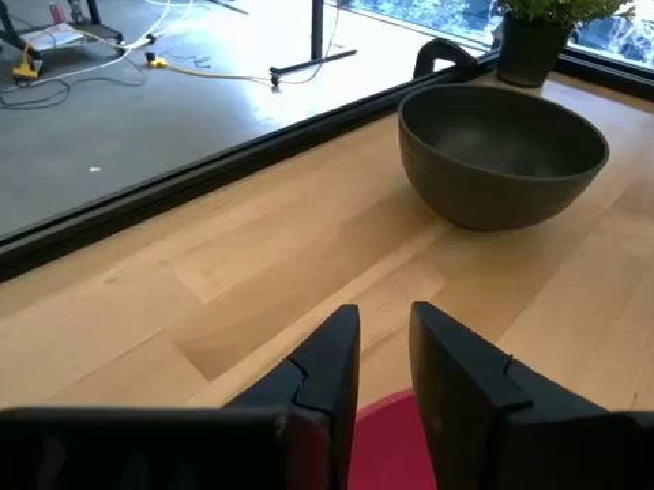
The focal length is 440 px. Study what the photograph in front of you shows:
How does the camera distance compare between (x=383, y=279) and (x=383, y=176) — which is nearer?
(x=383, y=279)

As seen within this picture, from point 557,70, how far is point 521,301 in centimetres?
51.1

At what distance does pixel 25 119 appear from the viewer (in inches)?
83.30

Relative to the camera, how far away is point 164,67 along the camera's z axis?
2691mm

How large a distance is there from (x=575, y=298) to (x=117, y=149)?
2.059m

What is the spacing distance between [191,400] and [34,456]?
205 millimetres

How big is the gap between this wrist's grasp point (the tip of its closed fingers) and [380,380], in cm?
14.4

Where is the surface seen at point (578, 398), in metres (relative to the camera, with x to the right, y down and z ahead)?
(0.036, 0.022, 0.060)

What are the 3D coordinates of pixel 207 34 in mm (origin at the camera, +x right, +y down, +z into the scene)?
(-849, -1502, 3178)

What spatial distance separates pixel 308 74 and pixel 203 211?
8.726 ft

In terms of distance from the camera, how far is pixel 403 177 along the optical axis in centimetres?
39.5

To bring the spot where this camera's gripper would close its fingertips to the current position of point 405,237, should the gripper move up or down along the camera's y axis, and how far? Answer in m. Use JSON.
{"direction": "up", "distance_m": 0.026}

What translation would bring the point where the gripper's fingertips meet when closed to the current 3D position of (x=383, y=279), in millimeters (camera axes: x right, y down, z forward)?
(24, 3, 190)

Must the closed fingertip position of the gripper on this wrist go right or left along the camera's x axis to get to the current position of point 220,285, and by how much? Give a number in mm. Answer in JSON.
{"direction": "left", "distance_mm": 83}

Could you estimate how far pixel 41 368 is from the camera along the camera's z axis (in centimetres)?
23.5

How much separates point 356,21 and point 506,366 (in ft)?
13.479

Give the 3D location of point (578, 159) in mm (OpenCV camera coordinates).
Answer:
(194, -66, 333)

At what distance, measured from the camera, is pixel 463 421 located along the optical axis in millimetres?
68

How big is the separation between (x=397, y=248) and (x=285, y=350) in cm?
11.8

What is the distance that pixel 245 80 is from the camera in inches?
103.95

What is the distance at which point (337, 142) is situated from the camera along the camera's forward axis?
1.421 feet

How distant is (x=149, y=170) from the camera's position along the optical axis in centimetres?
186.6

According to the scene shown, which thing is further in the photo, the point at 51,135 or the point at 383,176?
the point at 51,135

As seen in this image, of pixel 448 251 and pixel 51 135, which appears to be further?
pixel 51 135

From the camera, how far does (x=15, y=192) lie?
5.556 ft

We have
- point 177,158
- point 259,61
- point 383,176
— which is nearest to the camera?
point 383,176

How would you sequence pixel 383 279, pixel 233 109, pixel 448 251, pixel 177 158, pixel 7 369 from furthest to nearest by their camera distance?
pixel 233 109, pixel 177 158, pixel 448 251, pixel 383 279, pixel 7 369
